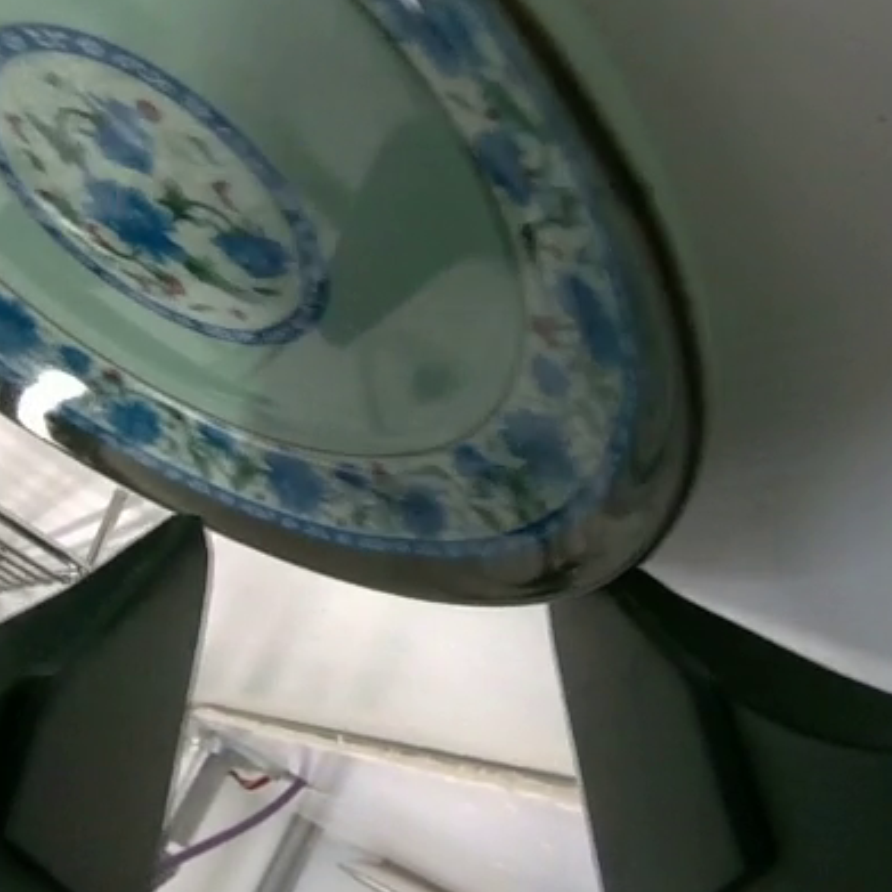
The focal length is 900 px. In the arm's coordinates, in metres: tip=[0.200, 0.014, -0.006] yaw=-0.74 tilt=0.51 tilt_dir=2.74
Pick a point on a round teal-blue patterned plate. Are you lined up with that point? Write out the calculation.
Round teal-blue patterned plate: pixel (206, 163)
Where the gripper would land: (370, 543)
Offset right in the picture ~ -0.022 m
Offset up in the picture ~ 0.069 m
Picture right, in the arm's axes = (cos(yaw), sin(yaw)) = (cos(-0.74), sin(-0.74)) = (0.738, -0.674)
Picture up, in the arm's axes = (-sin(yaw), cos(yaw)) = (0.674, 0.738)
Move = offset right * picture right + offset up * picture up = -0.022 * (0.738, -0.674) + 0.069 * (0.674, 0.738) = (0.030, 0.066) m
New position = tip + move = (0.200, 0.014) + (0.030, 0.066) = (0.230, 0.080) m
Length of the move = sqrt(0.030**2 + 0.066**2) = 0.072 m
Lined up (within 0.02 m)? 0.072 >= 0.02, so no
